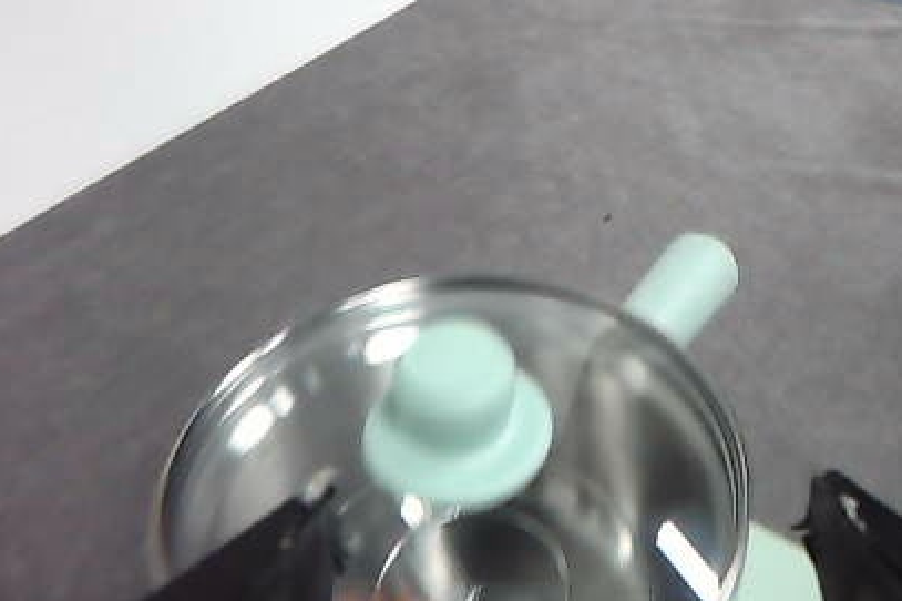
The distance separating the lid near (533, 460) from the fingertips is 13.6 centimetres.
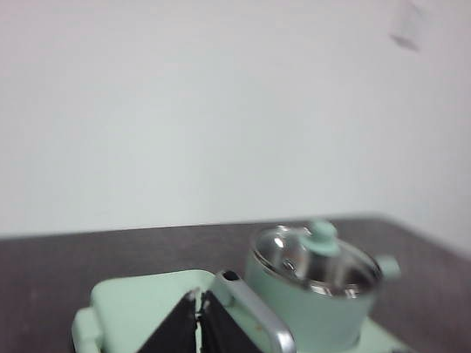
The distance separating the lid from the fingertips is 37.7 centimetres.
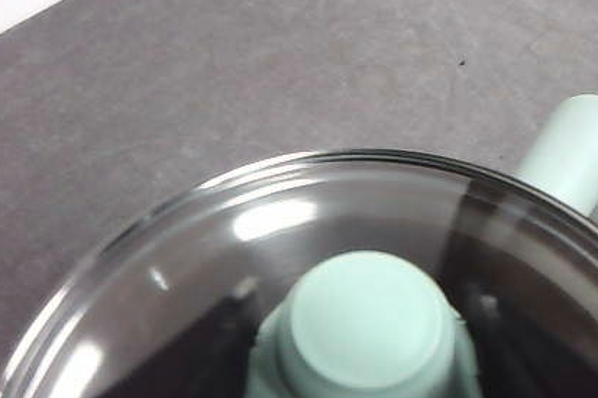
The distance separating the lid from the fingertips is 7.3 centimetres.
